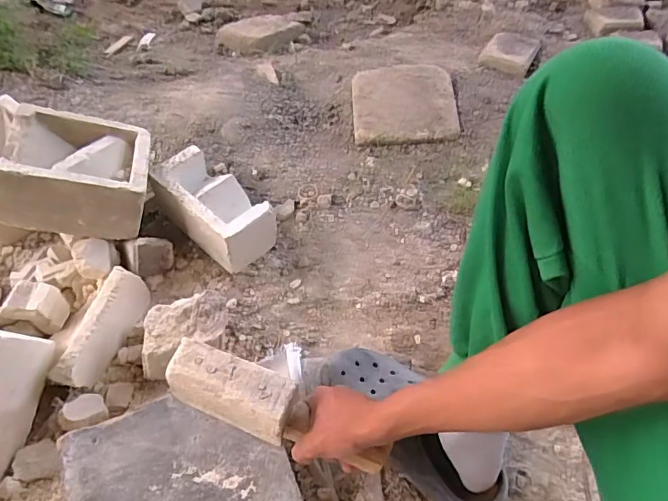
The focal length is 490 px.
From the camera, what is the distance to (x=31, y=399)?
63.3cm

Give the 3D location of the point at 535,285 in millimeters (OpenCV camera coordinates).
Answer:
(174, 30, 425)

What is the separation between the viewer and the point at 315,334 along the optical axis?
0.748 m

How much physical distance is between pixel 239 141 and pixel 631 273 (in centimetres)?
75.0

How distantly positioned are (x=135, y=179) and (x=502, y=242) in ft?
1.796

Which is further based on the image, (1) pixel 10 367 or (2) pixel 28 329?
(2) pixel 28 329

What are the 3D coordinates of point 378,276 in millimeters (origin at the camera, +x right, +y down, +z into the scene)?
(72, 43, 801)

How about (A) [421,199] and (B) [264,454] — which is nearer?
(B) [264,454]

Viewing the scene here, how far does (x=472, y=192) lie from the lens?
2.882ft

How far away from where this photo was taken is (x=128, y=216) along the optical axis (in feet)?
2.437

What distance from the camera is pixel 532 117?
373 mm

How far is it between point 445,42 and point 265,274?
75.0 cm

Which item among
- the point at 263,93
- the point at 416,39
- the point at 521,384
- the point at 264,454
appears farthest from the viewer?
the point at 416,39

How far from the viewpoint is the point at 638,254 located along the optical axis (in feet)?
1.169

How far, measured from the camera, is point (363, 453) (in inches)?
19.97

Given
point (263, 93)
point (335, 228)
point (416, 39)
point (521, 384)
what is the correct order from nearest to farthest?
point (521, 384), point (335, 228), point (263, 93), point (416, 39)

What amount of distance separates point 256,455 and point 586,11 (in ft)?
4.047

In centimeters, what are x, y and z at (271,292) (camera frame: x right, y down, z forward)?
(-10.0, 6.7, 79.3)

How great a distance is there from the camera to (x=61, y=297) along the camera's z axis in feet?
2.353

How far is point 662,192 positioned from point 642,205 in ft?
0.048

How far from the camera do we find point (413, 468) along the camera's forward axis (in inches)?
23.52

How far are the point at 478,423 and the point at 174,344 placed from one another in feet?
1.318
